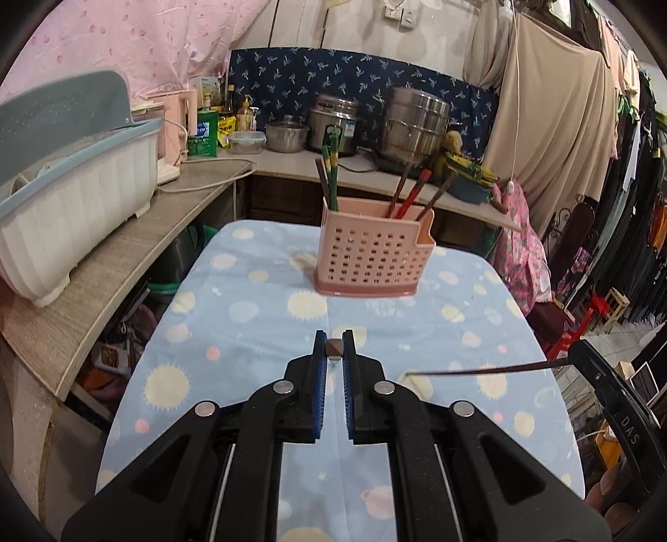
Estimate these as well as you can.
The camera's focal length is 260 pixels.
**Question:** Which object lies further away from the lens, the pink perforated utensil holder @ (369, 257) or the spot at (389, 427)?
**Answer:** The pink perforated utensil holder @ (369, 257).

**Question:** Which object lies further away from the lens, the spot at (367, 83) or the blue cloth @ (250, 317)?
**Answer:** The spot at (367, 83).

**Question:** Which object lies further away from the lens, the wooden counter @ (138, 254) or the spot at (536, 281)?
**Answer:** The spot at (536, 281).

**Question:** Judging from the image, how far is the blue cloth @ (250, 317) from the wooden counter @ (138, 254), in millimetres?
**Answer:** ~213 millimetres.

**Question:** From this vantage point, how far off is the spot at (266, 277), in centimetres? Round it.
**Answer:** ~43 centimetres.

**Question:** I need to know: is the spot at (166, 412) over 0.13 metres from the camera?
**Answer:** Yes.

